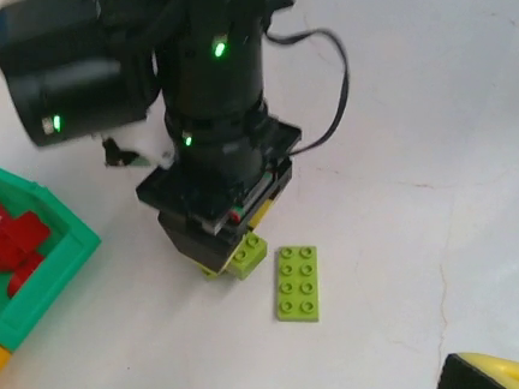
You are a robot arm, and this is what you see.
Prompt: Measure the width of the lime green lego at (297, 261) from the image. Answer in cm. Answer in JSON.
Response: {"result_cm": 3.0}

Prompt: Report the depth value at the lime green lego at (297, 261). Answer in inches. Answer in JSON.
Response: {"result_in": 15.6}

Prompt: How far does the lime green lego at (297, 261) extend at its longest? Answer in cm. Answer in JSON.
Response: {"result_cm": 6.3}

